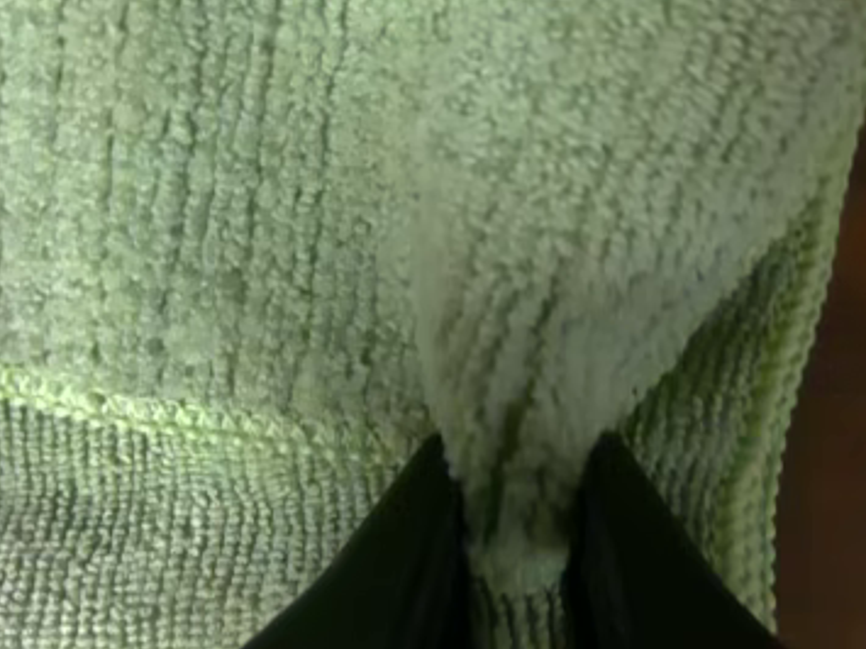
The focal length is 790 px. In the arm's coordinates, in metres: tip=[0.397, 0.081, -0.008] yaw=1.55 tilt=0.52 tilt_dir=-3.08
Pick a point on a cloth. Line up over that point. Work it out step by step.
Cloth: pixel (235, 140)
Going straight down, the gripper lands at: (518, 499)
Offset right in the image ~ -0.036 m
Offset up in the image ~ 0.044 m
Image right, in the arm's axes = (cos(yaw), sin(yaw)) = (cos(1.55), sin(1.55)) = (0.021, 1.000)
Image up, in the arm's axes = (-sin(yaw), cos(yaw)) = (-1.000, 0.021)
Move = offset right * image right + offset up * image up = -0.036 * (0.021, 1.000) + 0.044 * (-1.000, 0.021) = (-0.045, -0.035) m
New position = tip + move = (0.397, 0.081) + (-0.045, -0.035) = (0.352, 0.046) m
Length of the move = sqrt((-0.045)**2 + (-0.035)**2) = 0.057 m
Lined up before the move (within 0.02 m)? 0.057 >= 0.02, so no
